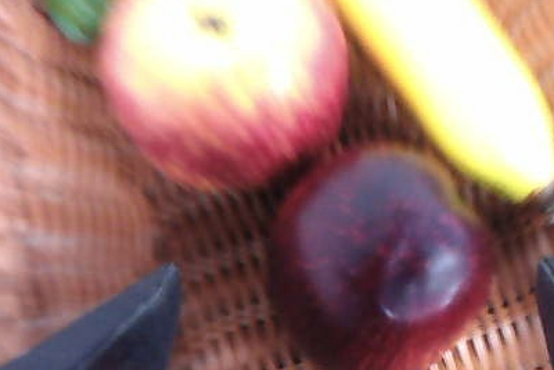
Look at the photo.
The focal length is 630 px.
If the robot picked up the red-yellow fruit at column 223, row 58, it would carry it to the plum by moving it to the right in the frame.
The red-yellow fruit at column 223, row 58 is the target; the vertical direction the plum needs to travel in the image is up.
